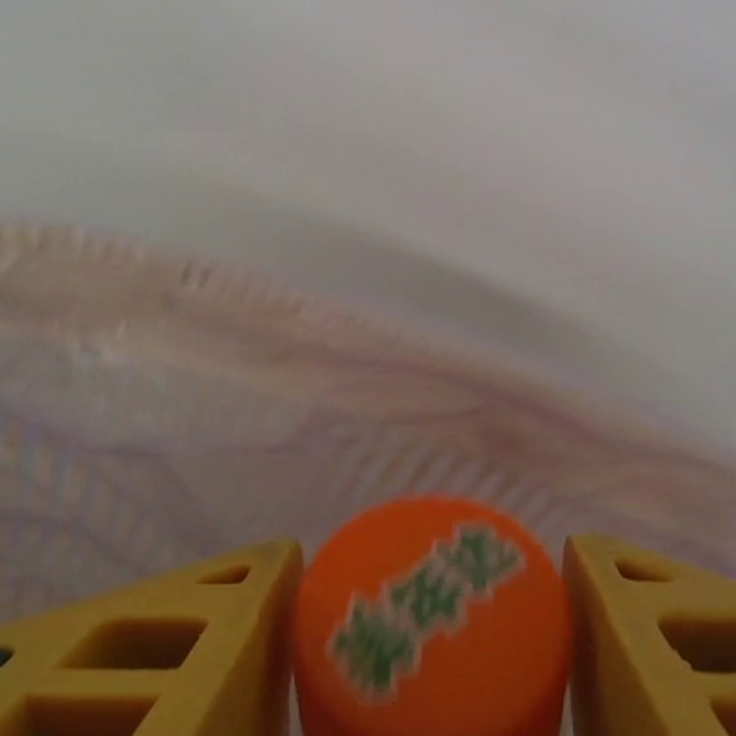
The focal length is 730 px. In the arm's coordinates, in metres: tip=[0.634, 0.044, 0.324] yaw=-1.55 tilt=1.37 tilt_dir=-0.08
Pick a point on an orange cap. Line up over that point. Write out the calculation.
Orange cap: pixel (431, 612)
Where the gripper would land: (434, 570)
Error right in the picture ≈ -0.006 m
Error up in the picture ≈ -0.014 m
Picture right, in the arm's axes = (cos(yaw), sin(yaw)) = (cos(-1.55), sin(-1.55)) = (0.021, -1.000)
Picture up, in the arm's axes = (-sin(yaw), cos(yaw)) = (1.000, 0.021)
Move = error right · picture right + error up · picture up = -0.006 · (0.021, -1.000) + (-0.014) · (1.000, 0.021) = (-0.014, 0.006) m
Target = tip + move = (0.634, 0.044) + (-0.014, 0.006) = (0.620, 0.050) m
Distance to move = √((-0.014)² + 0.006²) = 0.015 m
Lined up already (within 0.02 m)? 0.015 < 0.02, so yes
